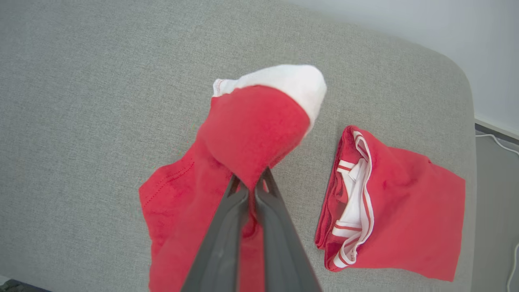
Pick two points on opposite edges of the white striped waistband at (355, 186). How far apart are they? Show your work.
Physical span ≈ 14.2 cm
Edges: (350, 264), (359, 132)
Span in pixels = √((359 - 350)² + (264 - 132)²) = 132 px
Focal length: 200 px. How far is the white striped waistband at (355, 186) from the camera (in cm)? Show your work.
Depth = focal length · physical span / span in pixels = 200 · 14.2 / 132 = 21.5 cm
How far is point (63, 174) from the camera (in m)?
0.223
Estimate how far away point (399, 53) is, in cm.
33.5
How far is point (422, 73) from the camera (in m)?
0.333
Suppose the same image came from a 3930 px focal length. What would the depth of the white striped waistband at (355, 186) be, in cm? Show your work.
Depth = focal length · physical span / span in pixels = 3930 · 14.2 / 132 = 422.8 cm
